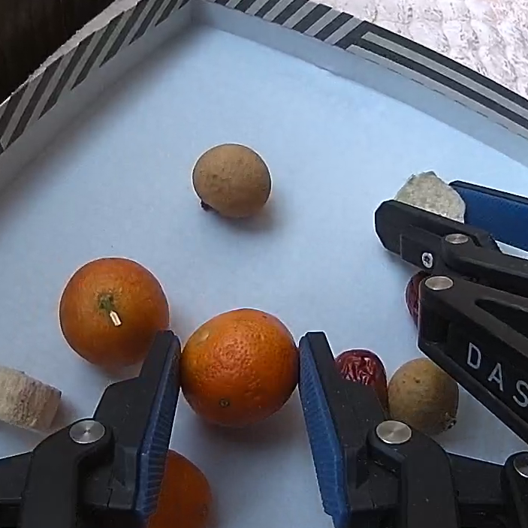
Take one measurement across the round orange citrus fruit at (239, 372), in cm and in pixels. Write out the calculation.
Actual span ≈ 3.1 cm
Endpoints: (239, 309), (239, 426)
Span in the image = 426 - 309 = 117 px
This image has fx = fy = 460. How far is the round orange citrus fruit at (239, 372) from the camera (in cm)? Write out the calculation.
Depth = focal length · actual span / span in the image = 460 · 3.1 / 117 = 12.2 cm
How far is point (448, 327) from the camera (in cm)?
9.6
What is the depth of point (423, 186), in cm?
16.7
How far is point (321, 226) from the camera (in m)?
0.178
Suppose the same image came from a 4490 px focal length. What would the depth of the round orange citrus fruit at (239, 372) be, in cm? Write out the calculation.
Depth = focal length · actual span / span in the image = 4490 · 3.1 / 117 = 119.0 cm
